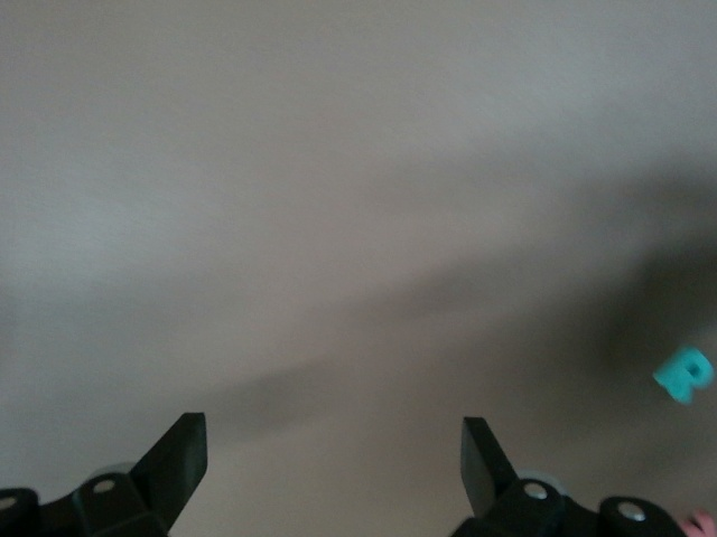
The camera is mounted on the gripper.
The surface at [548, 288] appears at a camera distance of 12 inches.
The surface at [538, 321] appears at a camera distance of 12 inches.
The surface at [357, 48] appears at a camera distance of 10 inches.
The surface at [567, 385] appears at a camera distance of 12 inches.
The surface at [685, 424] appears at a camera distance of 13 inches.
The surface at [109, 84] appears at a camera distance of 10 inches.
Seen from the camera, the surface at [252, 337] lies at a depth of 11 inches.
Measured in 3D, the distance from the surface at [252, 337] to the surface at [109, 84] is 7 inches.
